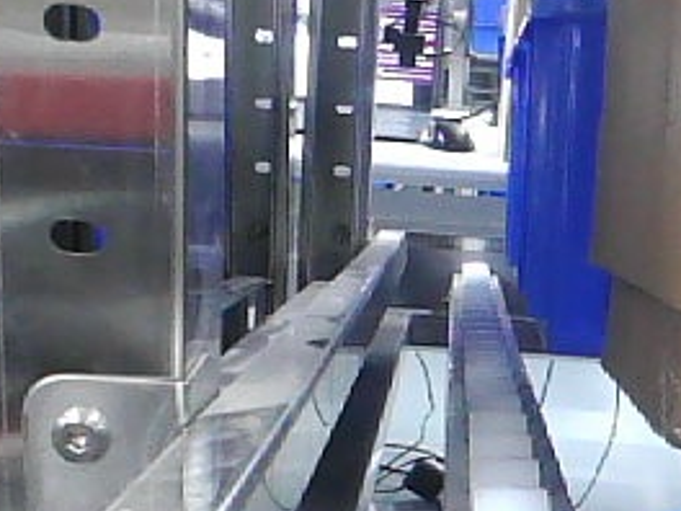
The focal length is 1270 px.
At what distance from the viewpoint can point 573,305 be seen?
62.6 centimetres

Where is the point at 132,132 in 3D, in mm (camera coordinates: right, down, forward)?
(-47, -27, 296)

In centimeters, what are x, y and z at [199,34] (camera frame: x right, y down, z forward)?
(-3.2, -5.0, 29.9)

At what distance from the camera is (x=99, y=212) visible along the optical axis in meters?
0.301

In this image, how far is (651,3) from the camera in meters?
0.402

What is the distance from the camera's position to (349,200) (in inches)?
36.65

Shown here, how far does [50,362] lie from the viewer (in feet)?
1.010

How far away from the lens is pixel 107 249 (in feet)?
0.995

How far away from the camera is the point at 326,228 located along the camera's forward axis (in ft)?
3.034

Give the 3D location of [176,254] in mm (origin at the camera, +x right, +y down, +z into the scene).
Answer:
(-38, 0, 302)

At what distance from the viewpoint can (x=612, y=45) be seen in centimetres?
56.6

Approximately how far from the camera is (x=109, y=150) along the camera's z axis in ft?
0.975
